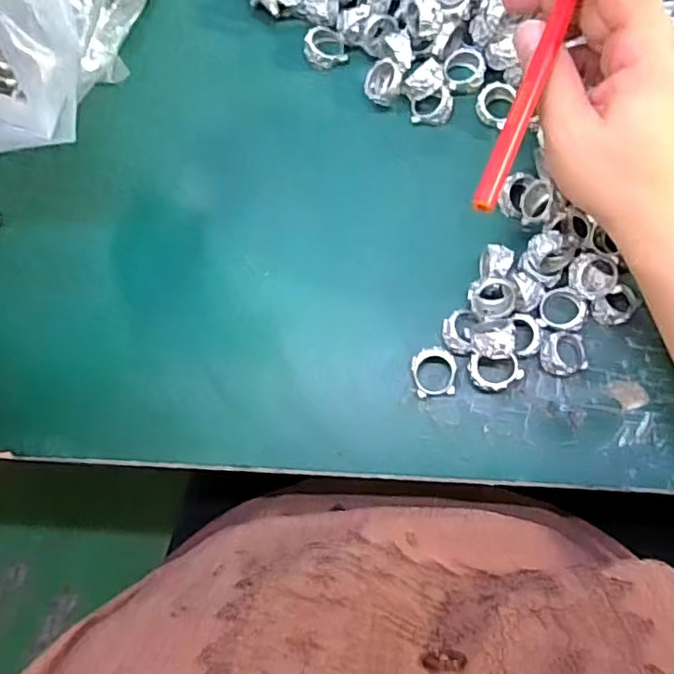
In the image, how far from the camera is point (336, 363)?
0.324 meters

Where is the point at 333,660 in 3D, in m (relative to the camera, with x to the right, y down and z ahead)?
(0.000, 0.094, 0.178)

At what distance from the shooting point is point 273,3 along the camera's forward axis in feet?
1.173

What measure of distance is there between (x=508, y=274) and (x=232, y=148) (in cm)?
18.2

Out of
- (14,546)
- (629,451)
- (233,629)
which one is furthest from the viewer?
(14,546)

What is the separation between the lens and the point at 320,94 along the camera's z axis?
0.360 metres

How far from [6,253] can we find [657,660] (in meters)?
0.379

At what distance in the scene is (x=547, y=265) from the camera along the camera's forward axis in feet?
1.017

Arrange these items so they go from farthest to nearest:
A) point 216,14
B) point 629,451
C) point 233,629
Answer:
point 216,14, point 629,451, point 233,629

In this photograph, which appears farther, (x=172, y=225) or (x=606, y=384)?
(x=172, y=225)

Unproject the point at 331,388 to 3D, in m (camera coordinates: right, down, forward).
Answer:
(-0.002, 0.027, 0.322)

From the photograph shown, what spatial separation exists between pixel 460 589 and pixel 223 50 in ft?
1.099

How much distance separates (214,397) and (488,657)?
0.199 meters

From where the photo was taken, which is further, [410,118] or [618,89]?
[410,118]

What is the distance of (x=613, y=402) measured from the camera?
11.79 inches

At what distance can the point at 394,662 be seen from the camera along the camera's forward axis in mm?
183

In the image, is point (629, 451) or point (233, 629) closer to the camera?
point (233, 629)

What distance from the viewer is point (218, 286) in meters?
0.343

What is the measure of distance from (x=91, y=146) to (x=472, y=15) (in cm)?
23.8

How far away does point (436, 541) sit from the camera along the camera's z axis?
0.267 meters

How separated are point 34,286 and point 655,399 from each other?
1.151 feet

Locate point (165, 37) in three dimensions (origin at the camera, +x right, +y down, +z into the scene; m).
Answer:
(-0.106, -0.189, 0.385)

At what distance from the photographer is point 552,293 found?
30.9cm
